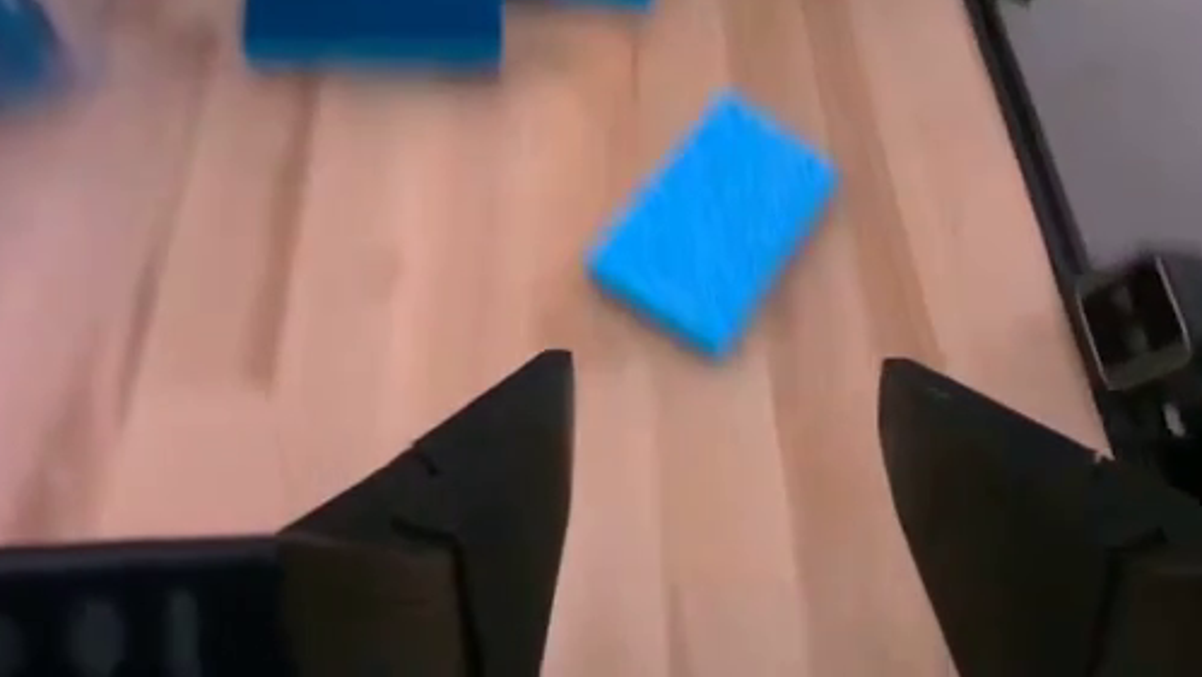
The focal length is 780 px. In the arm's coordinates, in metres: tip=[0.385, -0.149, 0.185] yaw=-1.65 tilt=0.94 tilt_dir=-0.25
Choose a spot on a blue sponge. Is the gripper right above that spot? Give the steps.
Blue sponge: pixel (690, 258)
Going straight down, the gripper lands at: (580, 592)
Gap right in the image ≈ 0.032 m
Gap up in the image ≈ 0.115 m
Image right, in the arm's axes = (cos(yaw), sin(yaw)) = (cos(-1.65), sin(-1.65)) = (-0.079, -0.997)
Image up, in the arm's axes = (-sin(yaw), cos(yaw)) = (0.997, -0.079)
Move = gap right * image right + gap up * image up = 0.032 * (-0.079, -0.997) + 0.115 * (0.997, -0.079) = (0.112, -0.041) m
Goal = tip + move = (0.385, -0.149) + (0.112, -0.041) = (0.497, -0.190) m
Length of the move = sqrt(0.112^2 + (-0.041)^2) = 0.119 m
Lined up (within 0.02 m)? 0.119 >= 0.02, so no
